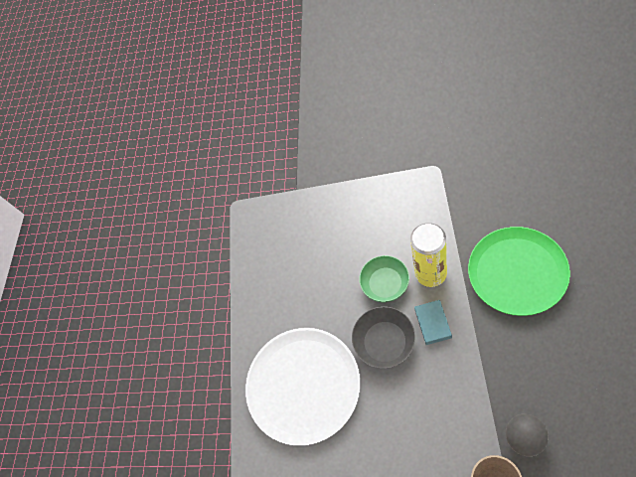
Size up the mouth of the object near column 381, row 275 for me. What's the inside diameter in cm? 8.1 cm
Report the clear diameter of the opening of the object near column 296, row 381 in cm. 17.8 cm
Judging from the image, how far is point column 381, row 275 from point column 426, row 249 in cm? 15.5 cm
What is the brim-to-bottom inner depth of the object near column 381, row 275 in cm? 2.0 cm
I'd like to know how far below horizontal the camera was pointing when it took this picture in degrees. 60 deg
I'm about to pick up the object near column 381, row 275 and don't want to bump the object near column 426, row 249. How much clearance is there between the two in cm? 1.0 cm
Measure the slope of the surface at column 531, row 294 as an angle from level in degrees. 0 deg
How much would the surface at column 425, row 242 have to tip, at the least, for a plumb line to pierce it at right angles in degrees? 0 deg
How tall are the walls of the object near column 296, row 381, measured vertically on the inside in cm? 1.3 cm
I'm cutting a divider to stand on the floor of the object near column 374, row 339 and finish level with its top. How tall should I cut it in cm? 2.6 cm
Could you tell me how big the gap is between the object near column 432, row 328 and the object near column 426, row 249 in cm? 2.8 cm
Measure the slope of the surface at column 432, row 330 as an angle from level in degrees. 0 deg
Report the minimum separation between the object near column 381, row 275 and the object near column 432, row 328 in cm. 2.7 cm
